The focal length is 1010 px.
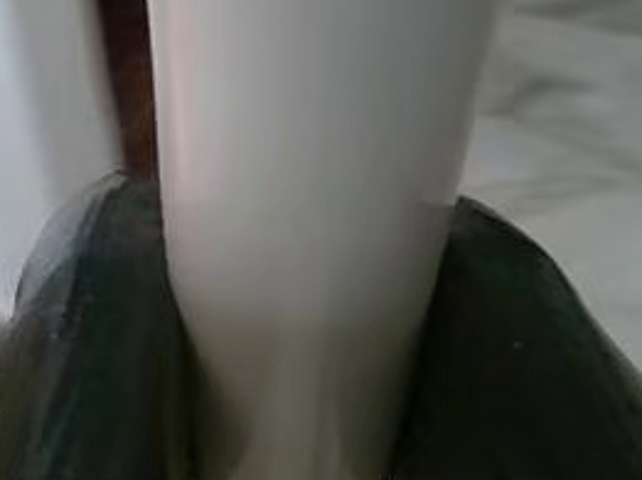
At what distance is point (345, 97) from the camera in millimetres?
62

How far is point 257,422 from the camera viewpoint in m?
0.080

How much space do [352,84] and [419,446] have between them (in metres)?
0.034

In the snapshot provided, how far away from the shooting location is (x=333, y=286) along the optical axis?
71 millimetres

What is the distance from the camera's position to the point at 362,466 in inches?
3.46

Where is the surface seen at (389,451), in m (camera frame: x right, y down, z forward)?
(0.006, 0.018, 0.090)

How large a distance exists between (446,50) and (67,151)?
98.3 centimetres

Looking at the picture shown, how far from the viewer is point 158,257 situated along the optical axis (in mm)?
75

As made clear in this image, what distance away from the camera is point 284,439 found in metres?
0.081

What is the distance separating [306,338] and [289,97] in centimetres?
2.0

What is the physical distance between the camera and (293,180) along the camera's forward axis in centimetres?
6.4

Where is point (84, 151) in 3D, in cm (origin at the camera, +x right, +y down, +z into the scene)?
(-25.2, -9.4, 104.1)

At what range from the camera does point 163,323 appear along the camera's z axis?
70mm

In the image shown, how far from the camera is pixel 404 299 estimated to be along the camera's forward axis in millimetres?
76

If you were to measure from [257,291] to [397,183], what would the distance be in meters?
0.012

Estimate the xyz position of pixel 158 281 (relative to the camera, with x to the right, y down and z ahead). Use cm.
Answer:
(-1.2, 0.3, 7.3)
